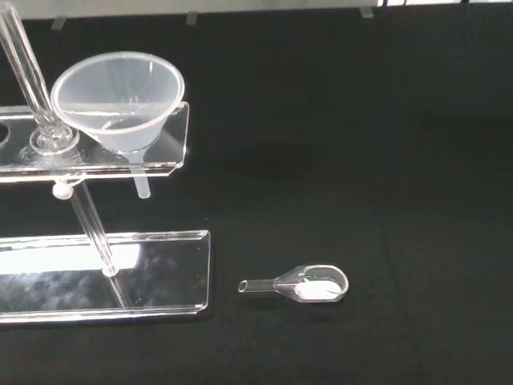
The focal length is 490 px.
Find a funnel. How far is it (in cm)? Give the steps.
Pixel: (118, 96)
Endpoints: (99, 141), (173, 66)
Size in pixels = √((173 - 99)² + (141 - 66)²) = 105 px
True size ≈ 7.6 cm
Distance from the camera = focal length × true size / size in pixels = 490 × 7.6 / 105 = 35.5 cm
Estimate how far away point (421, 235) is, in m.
0.528
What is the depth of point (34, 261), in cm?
51.1
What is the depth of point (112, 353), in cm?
44.3
